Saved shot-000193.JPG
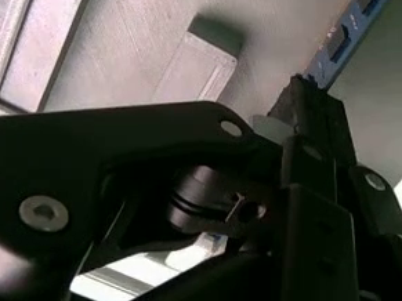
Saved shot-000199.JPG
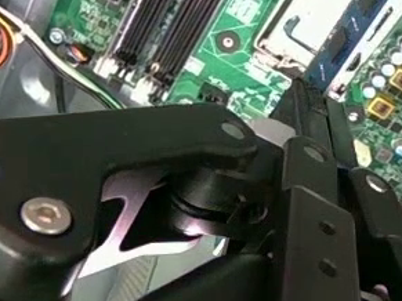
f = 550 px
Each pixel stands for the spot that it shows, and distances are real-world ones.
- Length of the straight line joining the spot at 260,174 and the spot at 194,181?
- 0.014 m.
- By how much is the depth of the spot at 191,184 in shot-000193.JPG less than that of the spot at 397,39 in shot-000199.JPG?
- 0.144 m.
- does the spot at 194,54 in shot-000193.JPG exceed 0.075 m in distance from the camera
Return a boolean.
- True
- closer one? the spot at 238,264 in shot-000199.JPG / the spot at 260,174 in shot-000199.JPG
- The spot at 238,264 in shot-000199.JPG.
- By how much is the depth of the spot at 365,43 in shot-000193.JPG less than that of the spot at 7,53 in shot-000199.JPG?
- 0.103 m.
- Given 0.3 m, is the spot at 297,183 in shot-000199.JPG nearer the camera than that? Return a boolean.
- True
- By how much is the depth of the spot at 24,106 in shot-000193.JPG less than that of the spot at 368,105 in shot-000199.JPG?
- 0.091 m.
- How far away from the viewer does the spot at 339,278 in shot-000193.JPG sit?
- 0.080 m.
